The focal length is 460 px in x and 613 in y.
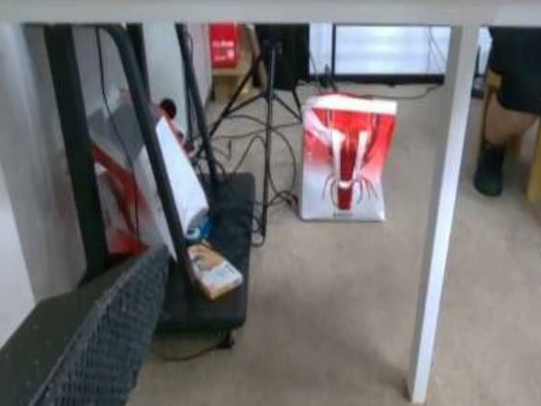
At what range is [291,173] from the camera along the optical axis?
5.965ft

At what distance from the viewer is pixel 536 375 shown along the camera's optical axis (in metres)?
0.96

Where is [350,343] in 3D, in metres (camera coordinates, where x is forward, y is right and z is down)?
(1.085, 0.197, 0.257)

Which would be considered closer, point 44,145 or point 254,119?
point 44,145

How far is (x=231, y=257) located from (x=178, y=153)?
0.818 ft

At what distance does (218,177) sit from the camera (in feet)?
5.30

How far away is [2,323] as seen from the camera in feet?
3.26

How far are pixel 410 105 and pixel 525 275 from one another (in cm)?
134.0

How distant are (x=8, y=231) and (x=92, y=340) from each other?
96.9 centimetres

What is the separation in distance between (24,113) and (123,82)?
1.184 feet

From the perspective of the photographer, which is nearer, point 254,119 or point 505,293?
point 505,293

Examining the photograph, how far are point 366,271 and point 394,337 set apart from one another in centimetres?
23.8

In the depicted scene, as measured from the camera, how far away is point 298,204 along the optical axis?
1606 mm

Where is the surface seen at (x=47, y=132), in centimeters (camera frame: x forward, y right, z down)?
(105.0, -48.2, -11.3)

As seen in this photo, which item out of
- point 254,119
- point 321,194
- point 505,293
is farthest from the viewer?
point 254,119

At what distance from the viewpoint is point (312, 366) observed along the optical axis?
3.388ft

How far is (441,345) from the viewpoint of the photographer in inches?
41.61

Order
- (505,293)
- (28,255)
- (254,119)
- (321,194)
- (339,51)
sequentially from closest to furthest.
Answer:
(28,255)
(505,293)
(321,194)
(254,119)
(339,51)

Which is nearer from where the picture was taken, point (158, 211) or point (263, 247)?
point (158, 211)

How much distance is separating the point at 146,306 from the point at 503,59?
160.6 centimetres

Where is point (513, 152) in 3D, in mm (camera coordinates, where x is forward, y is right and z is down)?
(1932, 1077, -170)

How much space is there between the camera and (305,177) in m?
1.50

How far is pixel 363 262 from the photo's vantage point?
1.35m
